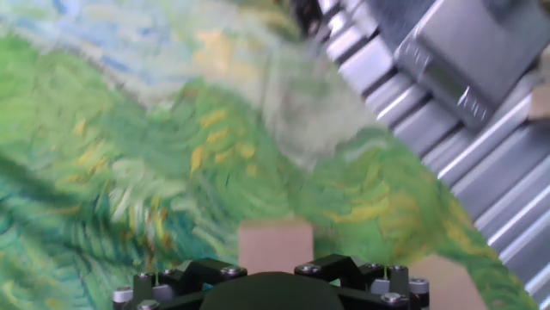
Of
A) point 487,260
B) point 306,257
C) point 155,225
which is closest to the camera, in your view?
point 306,257

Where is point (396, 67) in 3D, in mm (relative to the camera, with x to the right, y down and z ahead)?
(114, -79, 372)

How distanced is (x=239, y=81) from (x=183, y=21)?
0.243 ft

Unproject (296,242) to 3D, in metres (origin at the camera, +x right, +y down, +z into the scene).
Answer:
(0.015, 0.070, 0.297)

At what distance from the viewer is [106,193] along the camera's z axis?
0.344 meters

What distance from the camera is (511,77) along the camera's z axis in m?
0.362

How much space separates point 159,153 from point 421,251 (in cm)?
25.5

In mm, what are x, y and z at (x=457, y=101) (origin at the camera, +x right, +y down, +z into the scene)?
(167, -46, 360)

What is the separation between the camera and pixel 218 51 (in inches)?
14.08

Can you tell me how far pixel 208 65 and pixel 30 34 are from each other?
158mm

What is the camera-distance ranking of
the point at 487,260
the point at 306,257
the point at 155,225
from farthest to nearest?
1. the point at 487,260
2. the point at 155,225
3. the point at 306,257

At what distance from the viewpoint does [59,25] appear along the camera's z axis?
13.70 inches

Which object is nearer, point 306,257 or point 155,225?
point 306,257

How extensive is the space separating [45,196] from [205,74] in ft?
0.563

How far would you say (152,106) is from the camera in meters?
0.351

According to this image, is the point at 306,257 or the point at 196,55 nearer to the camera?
the point at 306,257

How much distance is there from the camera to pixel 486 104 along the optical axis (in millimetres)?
360

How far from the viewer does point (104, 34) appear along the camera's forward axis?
35.1 centimetres

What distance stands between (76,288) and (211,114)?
0.190 metres

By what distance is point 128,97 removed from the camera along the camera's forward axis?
0.350m

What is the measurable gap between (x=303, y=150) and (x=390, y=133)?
0.084 meters

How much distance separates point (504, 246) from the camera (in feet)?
1.220
